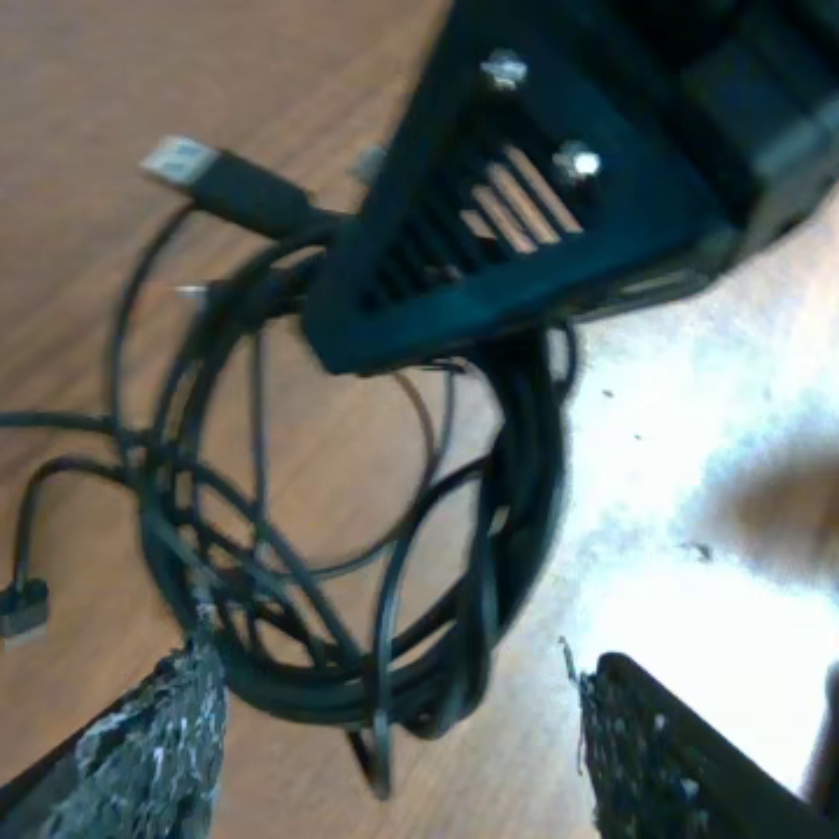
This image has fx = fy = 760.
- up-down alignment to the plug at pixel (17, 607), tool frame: 8 cm down
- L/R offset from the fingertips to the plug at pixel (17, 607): 12 cm left
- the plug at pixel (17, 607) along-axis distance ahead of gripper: 11 cm
